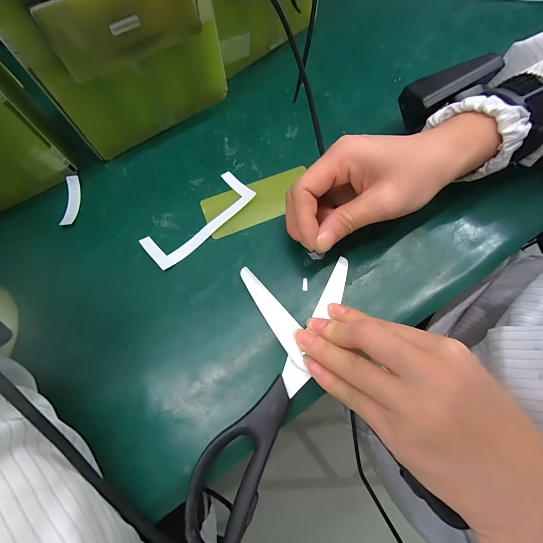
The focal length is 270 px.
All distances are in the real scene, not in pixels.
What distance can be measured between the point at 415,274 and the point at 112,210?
0.253 m

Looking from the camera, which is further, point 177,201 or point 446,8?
point 446,8

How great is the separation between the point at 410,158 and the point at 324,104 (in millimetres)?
148

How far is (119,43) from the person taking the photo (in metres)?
0.182

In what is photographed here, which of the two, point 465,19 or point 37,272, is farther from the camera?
point 465,19

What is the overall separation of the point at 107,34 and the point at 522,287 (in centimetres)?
40.2

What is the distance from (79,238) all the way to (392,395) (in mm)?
249

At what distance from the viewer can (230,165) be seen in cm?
24.7

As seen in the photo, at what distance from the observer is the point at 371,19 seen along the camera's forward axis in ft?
1.051

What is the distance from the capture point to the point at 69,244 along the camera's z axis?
0.219 meters

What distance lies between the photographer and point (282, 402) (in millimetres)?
166

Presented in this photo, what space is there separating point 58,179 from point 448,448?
1.078ft

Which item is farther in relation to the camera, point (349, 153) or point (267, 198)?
point (267, 198)

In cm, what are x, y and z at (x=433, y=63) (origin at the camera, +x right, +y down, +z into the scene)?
(17.0, -21.8, 28.5)

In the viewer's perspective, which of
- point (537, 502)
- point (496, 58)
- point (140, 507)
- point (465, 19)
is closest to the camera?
point (537, 502)

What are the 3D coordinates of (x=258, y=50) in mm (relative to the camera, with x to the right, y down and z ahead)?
(-13, -229, 283)

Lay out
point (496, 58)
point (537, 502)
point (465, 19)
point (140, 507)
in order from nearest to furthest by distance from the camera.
point (537, 502), point (140, 507), point (496, 58), point (465, 19)

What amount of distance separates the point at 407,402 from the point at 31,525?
0.170 meters

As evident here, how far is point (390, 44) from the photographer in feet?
0.987

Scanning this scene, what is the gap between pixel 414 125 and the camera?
9.18 inches

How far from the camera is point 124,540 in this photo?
0.138m

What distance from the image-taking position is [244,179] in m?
0.240

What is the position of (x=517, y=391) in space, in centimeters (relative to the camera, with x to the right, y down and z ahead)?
(13.7, 6.6, 15.1)
